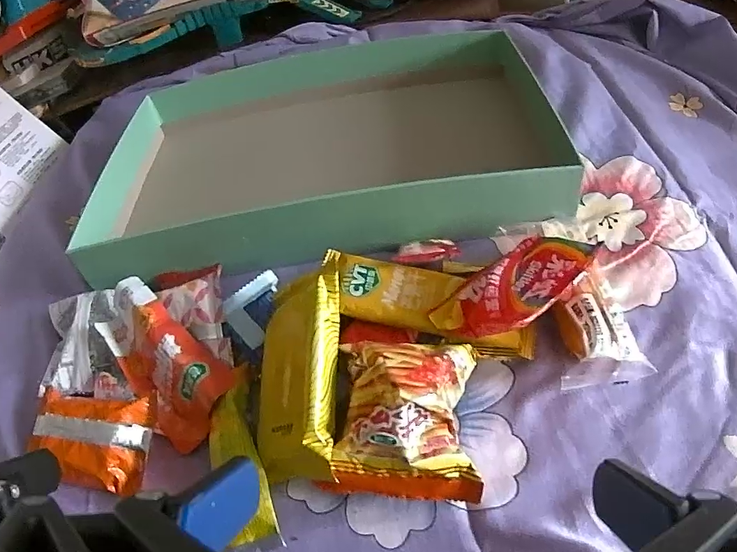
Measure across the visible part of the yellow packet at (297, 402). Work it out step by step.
Actual span: about 10.6 cm
Edges: (293, 476), (304, 277)
Span in pixels = sqrt((304 - 293)^2 + (476 - 277)^2) = 199 px
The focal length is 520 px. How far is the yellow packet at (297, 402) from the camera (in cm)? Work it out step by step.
Depth = focal length * actual span / span in pixels = 520 * 10.6 / 199 = 27.7 cm
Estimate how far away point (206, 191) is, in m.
0.418
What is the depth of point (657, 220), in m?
0.360
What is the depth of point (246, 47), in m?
0.578
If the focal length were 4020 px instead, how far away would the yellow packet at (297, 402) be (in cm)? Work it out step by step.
Depth = focal length * actual span / span in pixels = 4020 * 10.6 / 199 = 214.1 cm
